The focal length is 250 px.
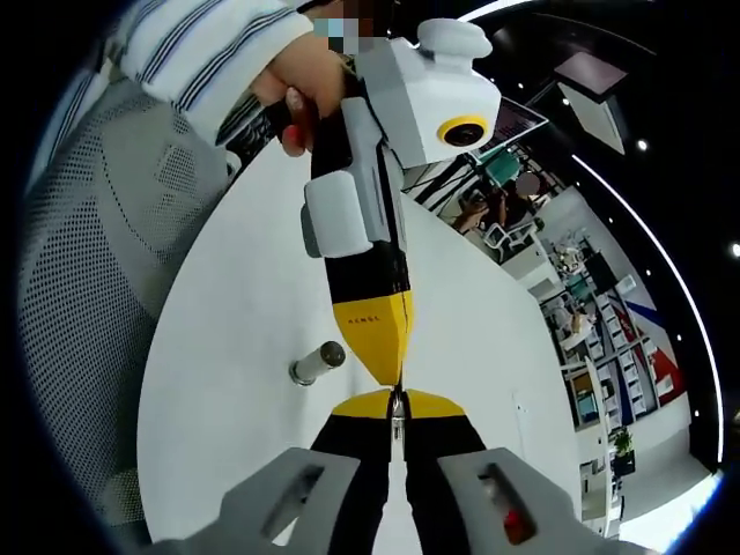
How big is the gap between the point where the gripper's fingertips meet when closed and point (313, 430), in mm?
104

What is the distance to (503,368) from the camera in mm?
445

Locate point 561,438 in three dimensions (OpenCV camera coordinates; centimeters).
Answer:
(55.6, 49.2, 50.0)

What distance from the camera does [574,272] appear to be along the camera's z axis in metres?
3.307

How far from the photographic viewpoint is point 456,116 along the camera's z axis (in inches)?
3.68

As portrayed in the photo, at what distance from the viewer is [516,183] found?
1.868 metres

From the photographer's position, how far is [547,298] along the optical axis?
332.6 cm

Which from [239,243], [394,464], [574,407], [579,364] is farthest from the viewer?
[574,407]

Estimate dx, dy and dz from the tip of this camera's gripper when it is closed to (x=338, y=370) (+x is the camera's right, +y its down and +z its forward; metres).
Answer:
(-0.049, 0.023, 0.099)

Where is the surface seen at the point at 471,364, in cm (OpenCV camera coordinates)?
(14.4, 13.6, 37.4)

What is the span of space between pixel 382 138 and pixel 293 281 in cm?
17.9

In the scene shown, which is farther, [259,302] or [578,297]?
[578,297]

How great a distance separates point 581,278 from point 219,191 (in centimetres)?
426.3

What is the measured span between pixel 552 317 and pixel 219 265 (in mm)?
4458

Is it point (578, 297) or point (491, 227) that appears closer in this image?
point (491, 227)

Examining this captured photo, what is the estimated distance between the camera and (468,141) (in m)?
0.113

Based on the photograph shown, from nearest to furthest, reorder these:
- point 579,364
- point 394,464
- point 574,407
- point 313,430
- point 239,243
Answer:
point 313,430
point 394,464
point 239,243
point 579,364
point 574,407

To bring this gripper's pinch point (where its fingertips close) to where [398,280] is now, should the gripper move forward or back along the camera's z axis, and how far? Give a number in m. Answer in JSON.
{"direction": "back", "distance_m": 0.027}

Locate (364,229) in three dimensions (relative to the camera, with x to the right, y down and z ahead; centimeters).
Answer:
(-0.7, -1.9, 8.7)

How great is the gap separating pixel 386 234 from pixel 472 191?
2462mm

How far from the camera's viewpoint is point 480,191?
217.0 cm

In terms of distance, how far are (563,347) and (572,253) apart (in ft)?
5.700

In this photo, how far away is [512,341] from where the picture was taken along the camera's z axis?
0.544 metres

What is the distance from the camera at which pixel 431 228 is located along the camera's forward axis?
55.3cm

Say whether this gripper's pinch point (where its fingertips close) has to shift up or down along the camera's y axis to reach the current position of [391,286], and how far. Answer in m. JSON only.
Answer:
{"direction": "up", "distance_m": 0.060}

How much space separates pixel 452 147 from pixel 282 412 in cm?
22.5

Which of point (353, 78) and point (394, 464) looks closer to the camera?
point (353, 78)
